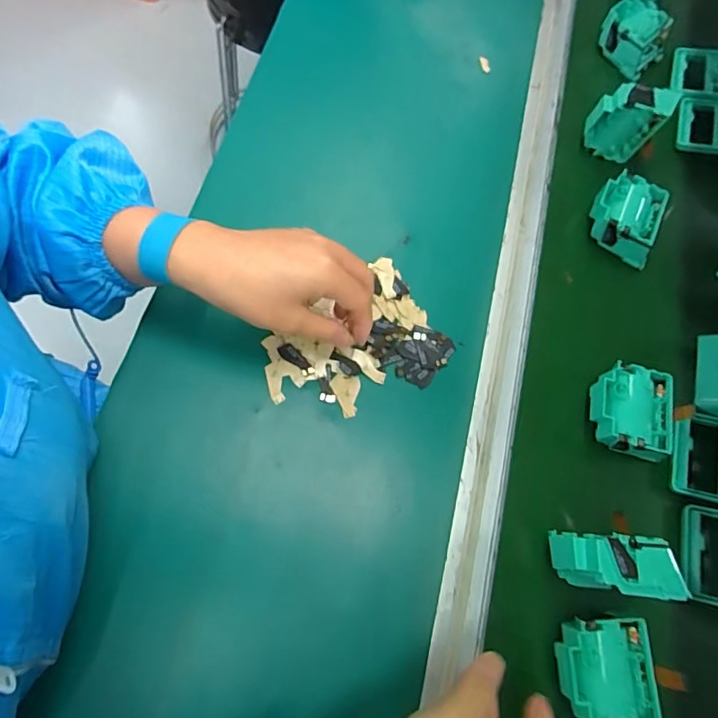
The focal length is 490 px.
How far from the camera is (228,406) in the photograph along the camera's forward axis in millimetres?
865

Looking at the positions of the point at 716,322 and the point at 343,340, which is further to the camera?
the point at 716,322

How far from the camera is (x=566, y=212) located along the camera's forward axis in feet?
1.789

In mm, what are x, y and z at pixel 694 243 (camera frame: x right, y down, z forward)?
(385, -133, 565)

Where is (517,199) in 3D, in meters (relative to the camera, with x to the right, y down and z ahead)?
(0.169, -0.170, 0.524)

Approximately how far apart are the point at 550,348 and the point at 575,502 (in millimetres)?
147

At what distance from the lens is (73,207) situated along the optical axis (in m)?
0.317

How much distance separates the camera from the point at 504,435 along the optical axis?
0.442 metres

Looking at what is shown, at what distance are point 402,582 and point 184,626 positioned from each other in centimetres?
26.6

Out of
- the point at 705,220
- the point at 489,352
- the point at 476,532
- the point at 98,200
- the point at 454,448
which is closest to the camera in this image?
the point at 98,200

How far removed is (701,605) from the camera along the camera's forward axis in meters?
0.421

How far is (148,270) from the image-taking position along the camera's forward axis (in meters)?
0.331

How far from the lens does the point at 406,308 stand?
460mm

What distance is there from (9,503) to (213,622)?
407mm

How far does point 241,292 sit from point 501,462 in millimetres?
269

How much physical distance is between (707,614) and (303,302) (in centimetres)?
42.9

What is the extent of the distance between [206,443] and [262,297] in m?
0.562

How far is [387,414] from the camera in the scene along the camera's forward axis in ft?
2.783

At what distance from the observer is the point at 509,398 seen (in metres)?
0.455

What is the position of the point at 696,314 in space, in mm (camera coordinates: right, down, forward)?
(366, -48, 533)

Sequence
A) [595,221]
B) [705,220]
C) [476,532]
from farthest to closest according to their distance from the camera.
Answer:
[705,220]
[595,221]
[476,532]

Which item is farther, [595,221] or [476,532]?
[595,221]
